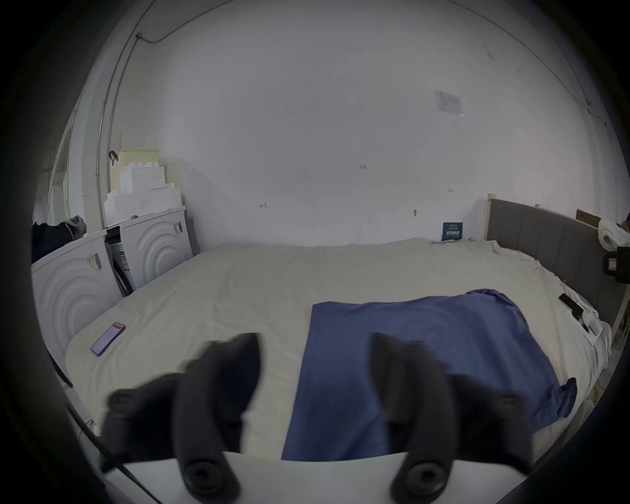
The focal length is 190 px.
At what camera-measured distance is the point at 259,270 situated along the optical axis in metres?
0.799

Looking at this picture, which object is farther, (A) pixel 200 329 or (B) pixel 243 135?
(B) pixel 243 135

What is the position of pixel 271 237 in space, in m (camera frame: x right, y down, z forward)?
(-0.299, -0.104, 1.232)

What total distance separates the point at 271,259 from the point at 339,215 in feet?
1.640

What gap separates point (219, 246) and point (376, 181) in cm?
114.3

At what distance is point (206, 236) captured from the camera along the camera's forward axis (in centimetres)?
129.2

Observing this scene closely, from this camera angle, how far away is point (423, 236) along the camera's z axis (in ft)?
3.638

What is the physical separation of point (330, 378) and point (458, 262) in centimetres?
77.6

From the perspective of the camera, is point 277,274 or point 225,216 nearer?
point 277,274

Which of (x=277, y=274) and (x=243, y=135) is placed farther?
(x=243, y=135)

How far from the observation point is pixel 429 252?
0.856 metres

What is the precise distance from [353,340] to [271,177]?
41.23 inches

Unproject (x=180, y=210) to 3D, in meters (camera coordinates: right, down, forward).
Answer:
(-0.948, -0.298, 1.070)

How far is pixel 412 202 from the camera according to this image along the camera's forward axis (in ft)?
3.443

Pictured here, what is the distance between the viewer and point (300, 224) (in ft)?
3.866

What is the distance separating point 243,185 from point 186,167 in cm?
56.4

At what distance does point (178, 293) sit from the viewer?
23.55 inches

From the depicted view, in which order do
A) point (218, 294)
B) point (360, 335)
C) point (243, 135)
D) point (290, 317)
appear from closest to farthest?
1. point (360, 335)
2. point (290, 317)
3. point (218, 294)
4. point (243, 135)

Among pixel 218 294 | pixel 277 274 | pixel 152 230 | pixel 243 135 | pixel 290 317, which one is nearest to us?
pixel 290 317

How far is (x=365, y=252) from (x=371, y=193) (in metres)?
0.391

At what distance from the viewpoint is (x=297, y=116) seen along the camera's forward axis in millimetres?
950

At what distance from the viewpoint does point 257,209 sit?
1.179m

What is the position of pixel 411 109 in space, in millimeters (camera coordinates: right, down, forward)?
(610, -909, 841)
